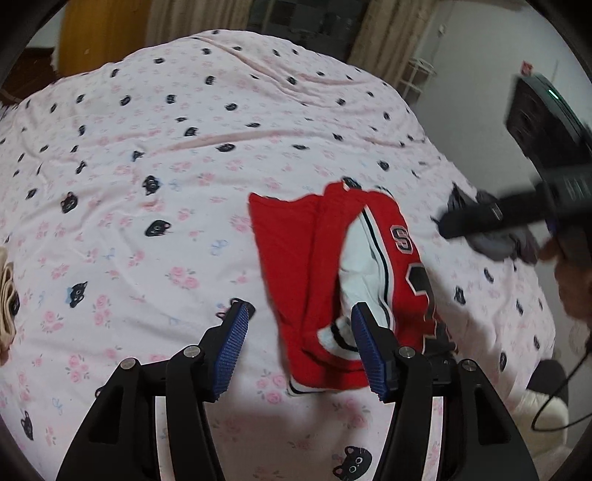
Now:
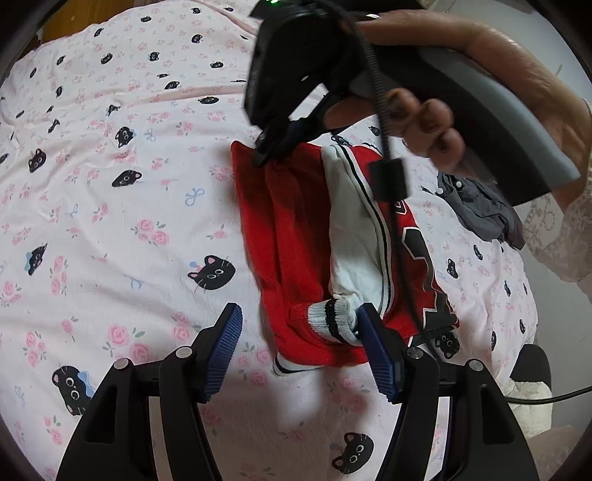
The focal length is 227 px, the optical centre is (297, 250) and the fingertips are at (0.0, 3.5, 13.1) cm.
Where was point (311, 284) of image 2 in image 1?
[323, 317]
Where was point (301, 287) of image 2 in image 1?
[314, 319]
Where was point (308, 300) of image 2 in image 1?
[319, 327]
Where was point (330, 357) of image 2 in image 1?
[337, 380]
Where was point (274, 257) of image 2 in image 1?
[290, 296]
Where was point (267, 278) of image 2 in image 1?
[284, 314]
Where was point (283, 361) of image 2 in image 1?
[296, 384]
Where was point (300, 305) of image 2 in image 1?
[313, 331]
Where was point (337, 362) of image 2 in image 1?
[343, 385]
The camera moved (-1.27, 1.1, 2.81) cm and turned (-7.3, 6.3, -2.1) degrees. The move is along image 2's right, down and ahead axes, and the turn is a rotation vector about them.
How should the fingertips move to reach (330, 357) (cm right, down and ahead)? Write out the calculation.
Match in image 1: (337, 380)
Lens distortion: large, but it has little effect on this depth
Corrected for the turn = (337, 380) rotated by (7.3, -6.3, 2.1) degrees = (306, 344)
Disparity in x = 306 - 330 = -24 px
Pixels from centre = 306 - 297 = 9 px
Depth = (focal length × move right - pixels from centre × move ahead) / disparity = (227 × (-1.27) - 9 × 2.81) / (-24) = (-288.29 - 25.29) / (-24) = -313.58 / (-24) = 13.1 cm
Right of the camera ≈ 2.1 cm
Down from the camera ≈ 6.8 cm
Offset = (right, down, depth) - fingertips = (2.1, 6.8, 13.1) - (0.0, 3.5, 13.1) = (2.1, 3.3, 0.0) cm
Is that point where the fingertips would close? no
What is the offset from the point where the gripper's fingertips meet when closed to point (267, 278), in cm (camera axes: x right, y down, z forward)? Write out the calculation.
Match in image 1: (284, 314)
Lens distortion: too large to triangulate
Depth by eye ≈ 14.3 cm
Right of the camera = (x - centre x) × depth / focal length = (267 - 297) × 14.3 / 227 = -1.9 cm
Down from the camera = (y - centre y) × depth / focal length = (278 - 250) × 14.3 / 227 = 1.8 cm
Offset = (right, down, depth) - fingertips = (-1.9, 1.8, 14.3) - (0.0, 3.5, 13.1) = (-1.9, -1.7, 1.2) cm
Is that point where the fingertips would close? no
